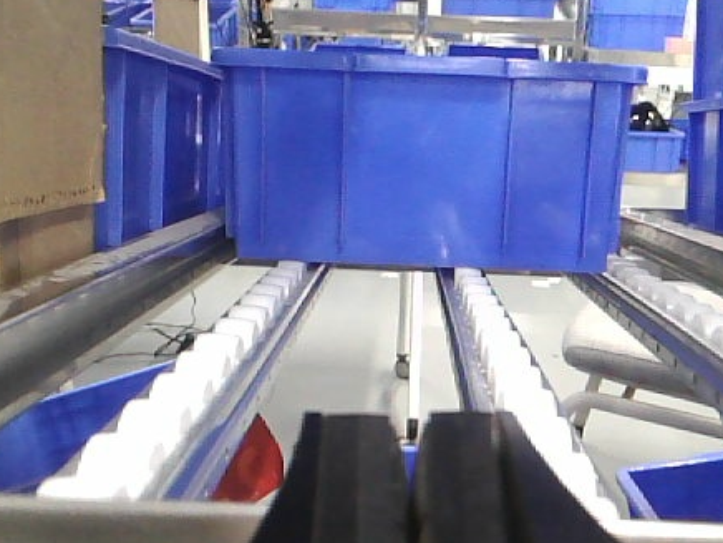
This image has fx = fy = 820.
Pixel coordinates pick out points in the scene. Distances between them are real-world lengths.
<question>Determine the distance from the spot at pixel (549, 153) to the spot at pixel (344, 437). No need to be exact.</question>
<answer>around 60 cm</answer>
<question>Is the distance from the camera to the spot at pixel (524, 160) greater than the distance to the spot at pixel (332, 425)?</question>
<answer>yep</answer>
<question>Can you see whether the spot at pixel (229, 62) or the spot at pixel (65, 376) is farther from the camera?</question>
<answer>the spot at pixel (229, 62)</answer>
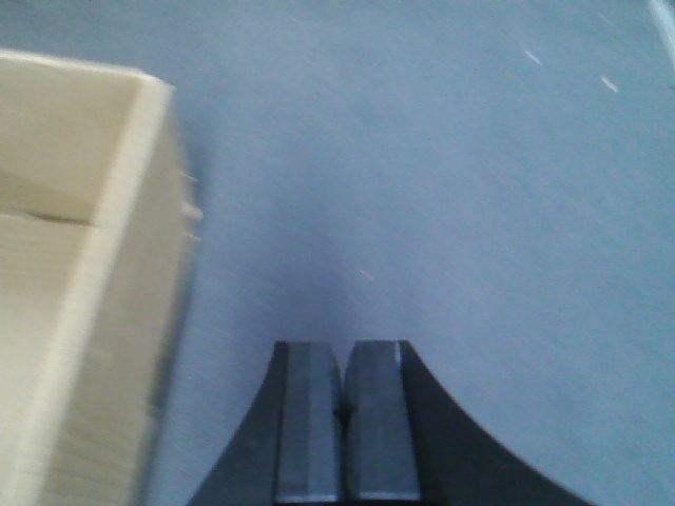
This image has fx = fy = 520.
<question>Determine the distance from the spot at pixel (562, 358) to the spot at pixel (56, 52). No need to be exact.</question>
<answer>around 58 cm</answer>
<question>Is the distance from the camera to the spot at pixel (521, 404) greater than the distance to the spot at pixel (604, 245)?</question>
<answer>nope</answer>
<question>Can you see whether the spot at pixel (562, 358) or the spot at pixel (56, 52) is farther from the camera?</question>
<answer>the spot at pixel (56, 52)</answer>
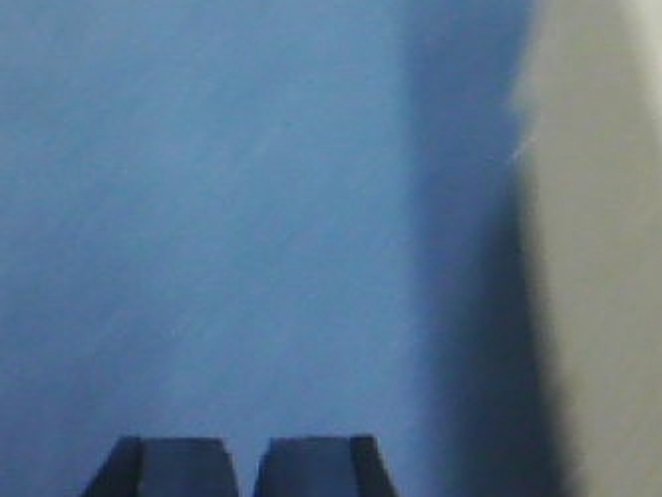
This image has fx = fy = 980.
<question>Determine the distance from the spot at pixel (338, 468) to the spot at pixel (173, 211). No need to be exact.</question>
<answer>around 39 cm</answer>
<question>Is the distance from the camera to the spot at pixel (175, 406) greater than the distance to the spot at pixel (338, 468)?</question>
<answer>yep</answer>
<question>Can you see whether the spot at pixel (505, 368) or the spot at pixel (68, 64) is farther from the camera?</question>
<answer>the spot at pixel (68, 64)</answer>
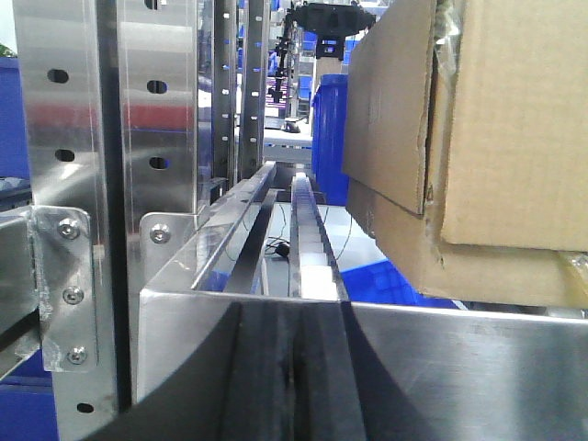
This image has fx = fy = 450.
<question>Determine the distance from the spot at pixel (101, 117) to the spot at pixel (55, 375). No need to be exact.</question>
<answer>around 19 cm</answer>
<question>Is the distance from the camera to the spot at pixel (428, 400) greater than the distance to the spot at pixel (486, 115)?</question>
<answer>nope</answer>
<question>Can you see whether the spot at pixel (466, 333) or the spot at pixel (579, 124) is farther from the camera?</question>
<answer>the spot at pixel (579, 124)</answer>
